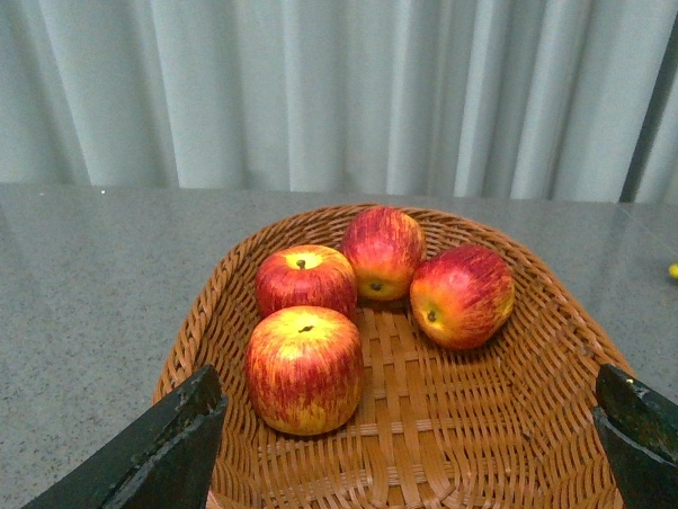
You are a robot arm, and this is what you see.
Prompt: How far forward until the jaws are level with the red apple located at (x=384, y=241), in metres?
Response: 0.232 m or so.

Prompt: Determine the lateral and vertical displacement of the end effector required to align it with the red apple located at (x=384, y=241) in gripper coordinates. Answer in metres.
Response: To line the gripper up with the red apple located at (x=384, y=241) in its own frame, it should move 0.010 m right and 0.078 m down.

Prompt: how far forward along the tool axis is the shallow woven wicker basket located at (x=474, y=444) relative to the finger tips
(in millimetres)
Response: Roughly 96 mm ahead of the tips.

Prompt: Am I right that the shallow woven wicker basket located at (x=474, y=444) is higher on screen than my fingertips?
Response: No.

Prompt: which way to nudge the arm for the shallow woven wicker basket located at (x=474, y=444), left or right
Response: Right for the shallow woven wicker basket located at (x=474, y=444).

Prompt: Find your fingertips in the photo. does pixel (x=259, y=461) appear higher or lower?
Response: Pixel (x=259, y=461) is lower in the photo.

